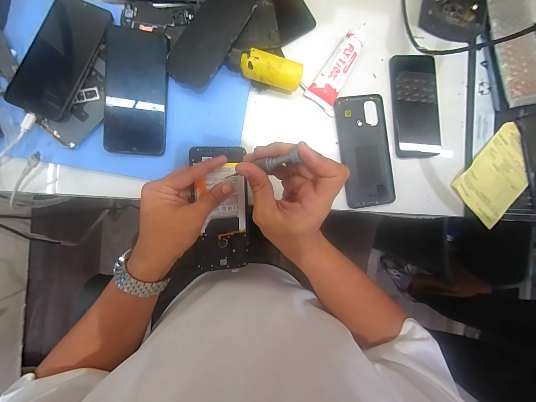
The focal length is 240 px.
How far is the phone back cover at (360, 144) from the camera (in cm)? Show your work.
Edges: (357, 95), (372, 206)
Physical size parallel to the image plane ≈ 17.1 cm
Size in the image = √((372 - 357)² + (206 - 95)²) = 112 px
Depth = focal length · physical size / size in the image = 240 · 17.1 / 112 = 36.6 cm
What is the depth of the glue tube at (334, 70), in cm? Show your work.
Edges: (365, 23), (327, 114)
Physical size parallel to the image plane ≈ 14.7 cm
Size in the image = √((365 - 327)² + (114 - 23)²) = 99 px
Depth = focal length · physical size / size in the image = 240 · 14.7 / 99 = 35.6 cm
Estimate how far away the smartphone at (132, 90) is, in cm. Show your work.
Edges: (137, 30), (134, 154)
Physical size parallel to the image plane ≈ 16.3 cm
Size in the image = √((137 - 134)² + (154 - 30)²) = 124 px
Depth = focal length · physical size / size in the image = 240 · 16.3 / 124 = 31.5 cm
